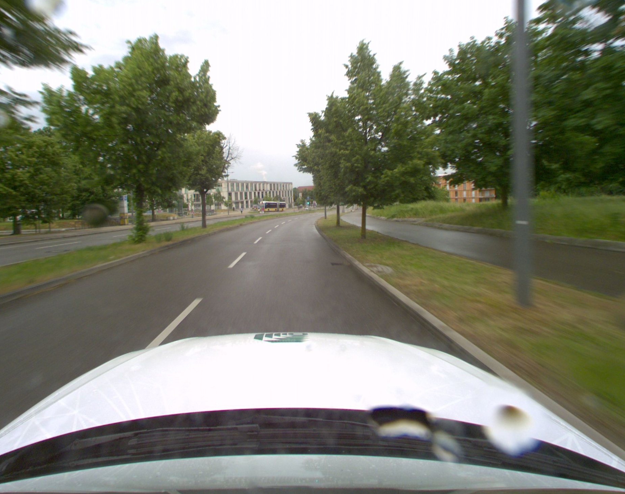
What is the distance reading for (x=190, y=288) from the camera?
6.40m

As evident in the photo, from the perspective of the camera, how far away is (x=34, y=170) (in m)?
20.7

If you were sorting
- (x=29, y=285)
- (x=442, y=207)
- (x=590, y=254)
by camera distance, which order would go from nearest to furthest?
(x=29, y=285) → (x=590, y=254) → (x=442, y=207)

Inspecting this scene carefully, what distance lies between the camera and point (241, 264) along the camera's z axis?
914 cm

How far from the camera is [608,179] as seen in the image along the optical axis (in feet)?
80.0

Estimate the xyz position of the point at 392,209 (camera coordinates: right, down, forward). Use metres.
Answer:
(6.99, -3.43, 30.56)

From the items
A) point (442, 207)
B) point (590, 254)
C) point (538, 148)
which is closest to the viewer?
point (590, 254)

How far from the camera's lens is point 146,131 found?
37.6 ft

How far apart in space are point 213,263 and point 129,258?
2749mm

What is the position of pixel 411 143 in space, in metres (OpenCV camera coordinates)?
(3.22, -3.41, 10.99)

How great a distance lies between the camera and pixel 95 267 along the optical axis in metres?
7.89

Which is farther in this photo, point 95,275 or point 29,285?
point 95,275

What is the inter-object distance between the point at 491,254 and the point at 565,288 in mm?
3459

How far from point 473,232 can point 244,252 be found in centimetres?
988

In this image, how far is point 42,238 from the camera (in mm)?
17667

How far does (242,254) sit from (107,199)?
109ft

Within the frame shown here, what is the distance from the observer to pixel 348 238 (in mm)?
14571

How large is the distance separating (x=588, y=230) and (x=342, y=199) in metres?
7.14

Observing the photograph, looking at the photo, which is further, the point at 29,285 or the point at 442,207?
the point at 442,207

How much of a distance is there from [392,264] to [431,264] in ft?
2.77

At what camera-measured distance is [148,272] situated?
785 centimetres

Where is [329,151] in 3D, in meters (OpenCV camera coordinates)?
(0.58, -3.35, 11.53)
